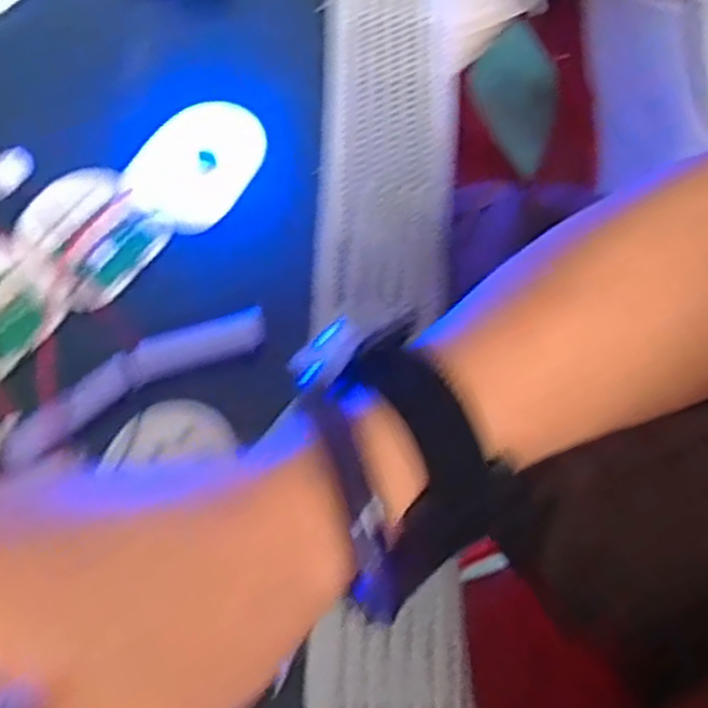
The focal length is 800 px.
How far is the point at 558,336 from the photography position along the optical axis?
22.9cm

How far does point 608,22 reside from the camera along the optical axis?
567 mm

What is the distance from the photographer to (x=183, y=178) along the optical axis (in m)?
0.362

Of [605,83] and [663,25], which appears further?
[605,83]

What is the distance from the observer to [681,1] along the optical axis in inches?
19.65

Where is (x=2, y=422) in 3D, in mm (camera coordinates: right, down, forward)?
(-133, 24, 332)

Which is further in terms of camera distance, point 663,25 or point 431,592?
point 663,25

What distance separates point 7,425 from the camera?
33.3cm

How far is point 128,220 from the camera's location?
35.4cm

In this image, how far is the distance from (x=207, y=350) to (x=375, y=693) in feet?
0.464

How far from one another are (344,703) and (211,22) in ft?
1.057

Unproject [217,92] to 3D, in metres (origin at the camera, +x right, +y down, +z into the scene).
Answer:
(-0.067, -0.131, 0.396)

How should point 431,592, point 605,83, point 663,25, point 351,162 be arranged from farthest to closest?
point 605,83 → point 663,25 → point 351,162 → point 431,592

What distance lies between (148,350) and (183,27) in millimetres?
185

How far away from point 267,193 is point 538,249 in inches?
5.91

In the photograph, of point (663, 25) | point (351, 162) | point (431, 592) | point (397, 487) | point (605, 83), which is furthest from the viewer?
point (605, 83)

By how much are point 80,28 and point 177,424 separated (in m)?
0.217

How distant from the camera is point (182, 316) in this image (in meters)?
0.352

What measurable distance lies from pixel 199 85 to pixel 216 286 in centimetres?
11.3

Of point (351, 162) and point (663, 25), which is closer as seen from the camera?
point (351, 162)

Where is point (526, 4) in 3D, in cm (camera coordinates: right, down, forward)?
(14.1, -28.7, 61.8)

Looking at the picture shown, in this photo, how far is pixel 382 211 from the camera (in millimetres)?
357

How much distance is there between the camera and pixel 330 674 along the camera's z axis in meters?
0.302
